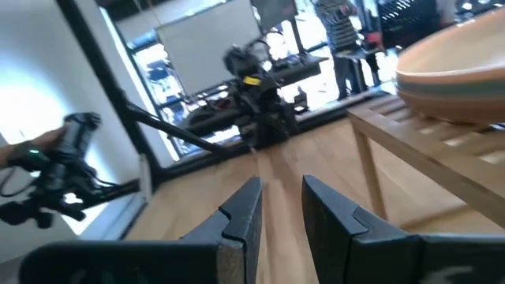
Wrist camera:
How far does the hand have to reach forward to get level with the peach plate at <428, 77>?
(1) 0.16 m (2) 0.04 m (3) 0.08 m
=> (3)
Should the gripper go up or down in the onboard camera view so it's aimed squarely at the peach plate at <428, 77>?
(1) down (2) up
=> (2)
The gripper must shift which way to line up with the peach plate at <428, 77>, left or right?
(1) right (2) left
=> (1)
